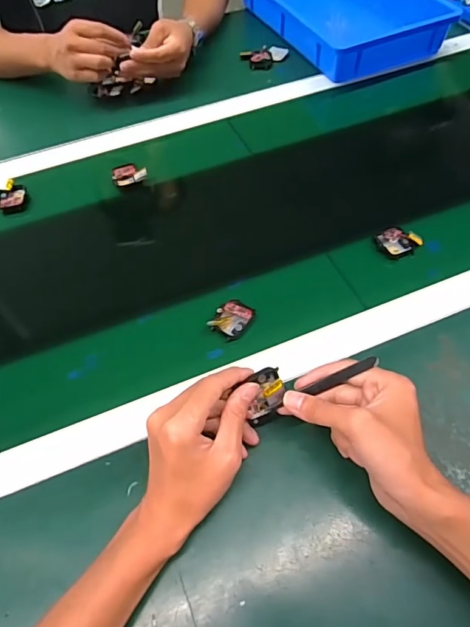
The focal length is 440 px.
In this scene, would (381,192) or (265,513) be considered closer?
(265,513)

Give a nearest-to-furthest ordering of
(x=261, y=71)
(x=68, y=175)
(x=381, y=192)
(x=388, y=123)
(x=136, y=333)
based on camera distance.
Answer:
(x=136, y=333) < (x=68, y=175) < (x=261, y=71) < (x=388, y=123) < (x=381, y=192)

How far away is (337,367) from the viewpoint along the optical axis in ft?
1.265

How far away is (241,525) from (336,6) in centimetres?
105.2

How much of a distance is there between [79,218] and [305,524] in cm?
92.6

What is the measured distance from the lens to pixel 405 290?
499mm

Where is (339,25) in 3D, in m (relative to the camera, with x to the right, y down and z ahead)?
(0.233, -0.639, 0.984)

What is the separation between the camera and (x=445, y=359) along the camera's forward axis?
448 millimetres

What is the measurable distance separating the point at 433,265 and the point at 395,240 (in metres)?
0.053

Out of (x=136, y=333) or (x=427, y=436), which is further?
(x=136, y=333)

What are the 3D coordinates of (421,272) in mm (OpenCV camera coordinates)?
(216, -47, 511)

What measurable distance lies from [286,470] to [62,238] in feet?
2.816

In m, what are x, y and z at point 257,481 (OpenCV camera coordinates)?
(0.020, 0.153, 0.394)

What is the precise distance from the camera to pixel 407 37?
71.8 cm

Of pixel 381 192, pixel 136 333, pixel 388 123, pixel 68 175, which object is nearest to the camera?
pixel 136 333

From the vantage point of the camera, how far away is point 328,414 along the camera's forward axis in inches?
13.65

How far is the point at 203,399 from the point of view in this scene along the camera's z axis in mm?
334

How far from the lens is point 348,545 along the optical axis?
36.0 centimetres

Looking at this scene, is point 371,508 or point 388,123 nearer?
point 371,508

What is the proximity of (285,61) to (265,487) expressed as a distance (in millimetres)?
702

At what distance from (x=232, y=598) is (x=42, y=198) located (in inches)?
21.44

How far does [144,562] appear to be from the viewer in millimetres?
312

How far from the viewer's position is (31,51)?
2.260ft
